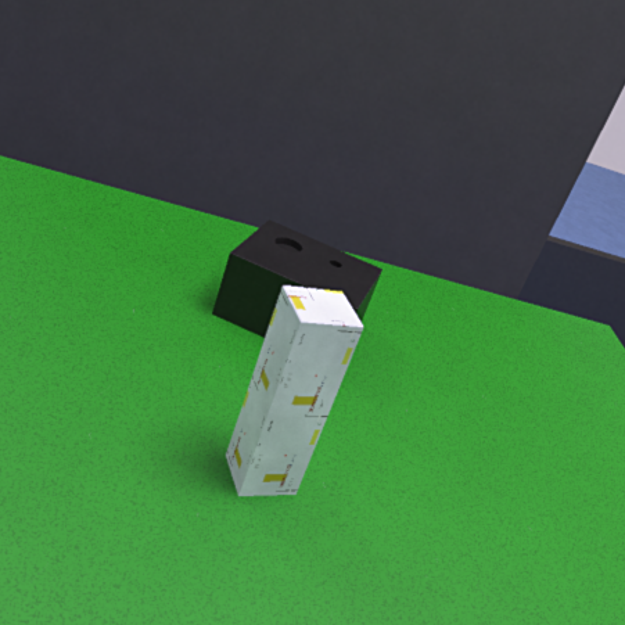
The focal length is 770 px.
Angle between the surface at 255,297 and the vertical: 0°
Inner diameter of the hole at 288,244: 0.029m
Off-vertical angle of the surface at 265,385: 0°
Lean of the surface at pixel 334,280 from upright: 90°
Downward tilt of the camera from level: 29°
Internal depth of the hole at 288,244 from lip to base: 0.008m
